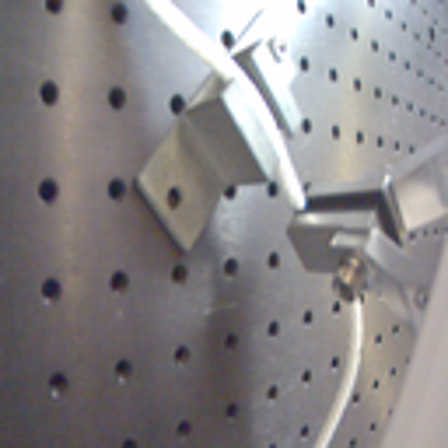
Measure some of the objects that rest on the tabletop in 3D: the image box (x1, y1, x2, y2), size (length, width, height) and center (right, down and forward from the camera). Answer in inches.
- metal angle bracket: [136, 77, 276, 252], [1.6, 1.1, 1.1], [-0.2, -0.6, 5.1] in

